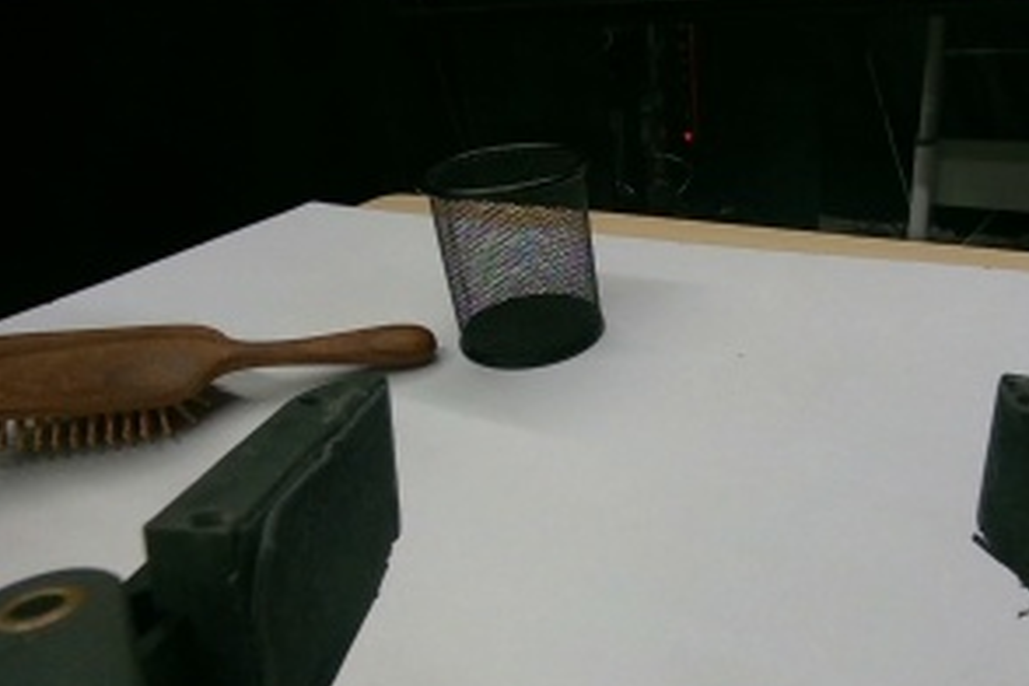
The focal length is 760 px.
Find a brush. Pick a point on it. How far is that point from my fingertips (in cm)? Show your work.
Where the fingertips would meet: pixel (681, 410), depth ~ 11.2 cm
Brush: pixel (75, 376), depth ~ 35.6 cm
Forward = object depth - fingertip depth = 35.6 - 11.2 = 24.4 cm
Right of the fingertips ~ -26.6 cm
Down from the fingertips ~ -0.2 cm
Distance = sqrt(forward**2 + right**2 + down**2) = sqrt(24.4**2 + (-26.6)**2 + (-0.2)**2) = 36.1 cm
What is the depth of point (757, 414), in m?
0.343
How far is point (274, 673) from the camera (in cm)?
6.6
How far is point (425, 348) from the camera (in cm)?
41.0
